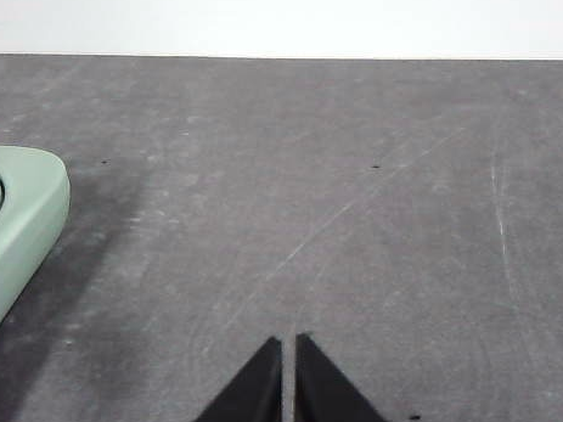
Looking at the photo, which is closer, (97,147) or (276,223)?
(276,223)

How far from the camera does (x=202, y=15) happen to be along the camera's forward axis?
26.57 inches

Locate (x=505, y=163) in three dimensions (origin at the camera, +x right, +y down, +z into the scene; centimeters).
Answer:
(18.5, -3.9, 45.5)

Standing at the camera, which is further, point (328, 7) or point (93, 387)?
point (328, 7)

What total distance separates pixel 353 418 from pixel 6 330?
263mm

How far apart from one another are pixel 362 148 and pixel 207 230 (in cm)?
17.4

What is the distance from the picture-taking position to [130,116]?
0.537 metres

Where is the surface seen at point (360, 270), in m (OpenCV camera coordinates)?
(0.049, 0.037, 0.335)

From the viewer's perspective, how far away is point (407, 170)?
0.445 meters

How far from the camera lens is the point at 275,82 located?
0.620m

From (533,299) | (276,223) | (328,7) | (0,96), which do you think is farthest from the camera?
(328,7)

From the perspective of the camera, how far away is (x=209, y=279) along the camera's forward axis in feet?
1.078

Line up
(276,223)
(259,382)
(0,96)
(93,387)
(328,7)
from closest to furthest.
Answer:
(259,382), (93,387), (276,223), (0,96), (328,7)

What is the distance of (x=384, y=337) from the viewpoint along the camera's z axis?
288 millimetres

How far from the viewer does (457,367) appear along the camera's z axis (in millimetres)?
270

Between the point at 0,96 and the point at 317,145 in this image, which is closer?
the point at 317,145

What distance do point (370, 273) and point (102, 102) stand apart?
36.2 cm

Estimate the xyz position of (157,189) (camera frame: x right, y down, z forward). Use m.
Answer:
(-0.095, -0.017, 0.420)

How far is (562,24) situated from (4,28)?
0.679 m

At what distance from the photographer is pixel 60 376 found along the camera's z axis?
0.266 metres

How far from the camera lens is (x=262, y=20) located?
67.4cm

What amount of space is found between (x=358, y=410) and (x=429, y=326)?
221 millimetres

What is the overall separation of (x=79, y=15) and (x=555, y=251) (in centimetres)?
59.8
